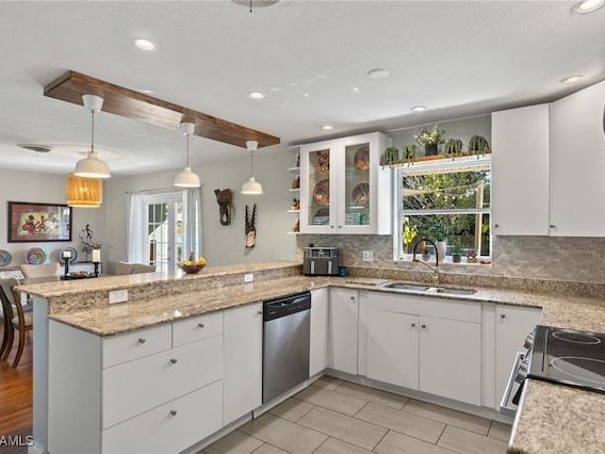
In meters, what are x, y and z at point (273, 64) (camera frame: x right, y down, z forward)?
(-0.18, -0.98, 2.24)

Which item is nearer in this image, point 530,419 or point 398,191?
point 530,419

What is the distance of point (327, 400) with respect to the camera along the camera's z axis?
3.03 metres

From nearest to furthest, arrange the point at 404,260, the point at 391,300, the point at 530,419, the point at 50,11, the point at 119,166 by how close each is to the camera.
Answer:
1. the point at 530,419
2. the point at 50,11
3. the point at 391,300
4. the point at 404,260
5. the point at 119,166

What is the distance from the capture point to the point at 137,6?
5.44 ft

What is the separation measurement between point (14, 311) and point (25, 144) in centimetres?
203

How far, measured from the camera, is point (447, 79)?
96.7 inches

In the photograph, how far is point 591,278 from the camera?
9.31 ft

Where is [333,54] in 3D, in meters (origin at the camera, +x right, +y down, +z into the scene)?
(0.18, -0.98, 2.12)

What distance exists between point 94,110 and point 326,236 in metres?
2.60

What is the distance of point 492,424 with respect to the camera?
2.67m

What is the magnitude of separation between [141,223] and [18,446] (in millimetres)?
4607

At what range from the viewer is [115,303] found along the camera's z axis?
2.45m

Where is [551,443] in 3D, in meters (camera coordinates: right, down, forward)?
(0.52, 0.46, 0.78)

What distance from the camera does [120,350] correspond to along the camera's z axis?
6.14 ft

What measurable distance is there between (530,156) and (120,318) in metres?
3.03

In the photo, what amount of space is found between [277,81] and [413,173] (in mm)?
1881

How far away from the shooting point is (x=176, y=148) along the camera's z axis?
4523 mm

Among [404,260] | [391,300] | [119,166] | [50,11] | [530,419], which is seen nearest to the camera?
[530,419]

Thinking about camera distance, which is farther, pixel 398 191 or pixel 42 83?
pixel 398 191

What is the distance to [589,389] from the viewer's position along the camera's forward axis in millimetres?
1071

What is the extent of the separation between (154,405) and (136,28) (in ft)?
6.43

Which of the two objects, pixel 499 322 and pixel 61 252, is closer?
pixel 499 322
